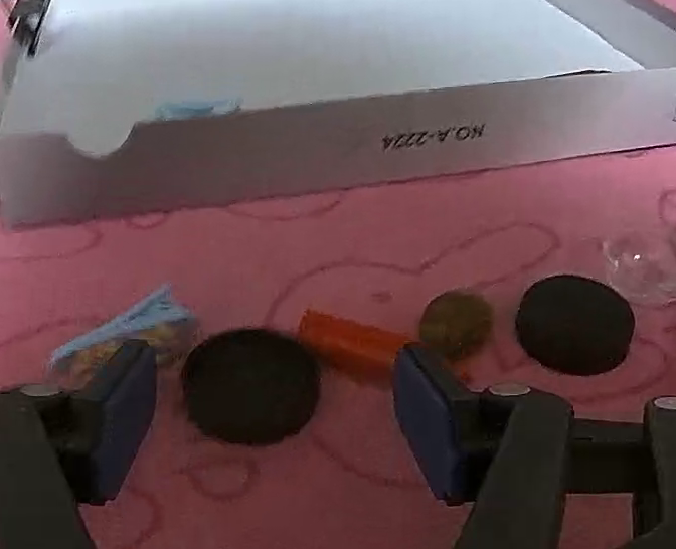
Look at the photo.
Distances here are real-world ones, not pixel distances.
[INFO] point x=45, y=122 to point x=294, y=51 dist: 5.0 inches
[INFO] more remote of point x=588, y=225 and point x=491, y=518: point x=588, y=225
[INFO] point x=288, y=377 camera range: 7.3 inches
[INFO] point x=294, y=51 or point x=287, y=177 nearer camera: point x=287, y=177
[INFO] point x=236, y=166 observed depth: 9.6 inches
[INFO] camera depth of point x=45, y=122: 11.4 inches
[INFO] point x=288, y=377 distance from point x=588, y=225: 4.9 inches
